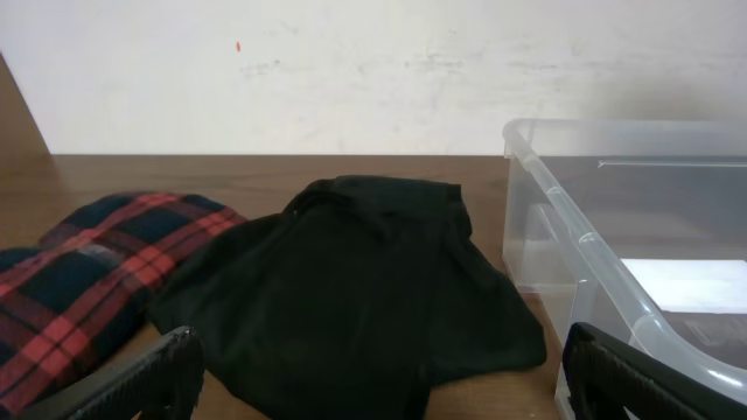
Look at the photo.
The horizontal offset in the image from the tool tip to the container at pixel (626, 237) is 10.3 in to the right.
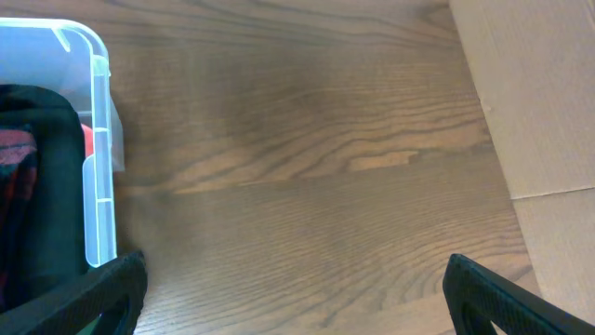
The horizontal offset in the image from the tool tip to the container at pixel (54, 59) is 7.7 in to the left.
